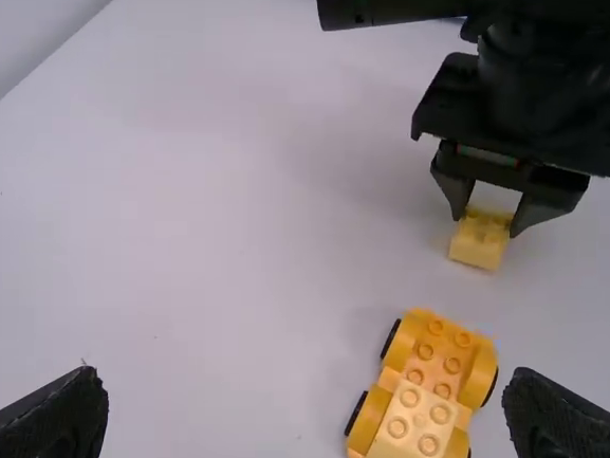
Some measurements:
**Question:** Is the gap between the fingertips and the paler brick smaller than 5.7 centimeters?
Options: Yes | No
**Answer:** No

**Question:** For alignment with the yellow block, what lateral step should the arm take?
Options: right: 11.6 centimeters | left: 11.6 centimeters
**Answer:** right: 11.6 centimeters

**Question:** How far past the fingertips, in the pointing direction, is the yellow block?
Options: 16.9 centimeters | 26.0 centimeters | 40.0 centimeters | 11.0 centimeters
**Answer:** 16.9 centimeters

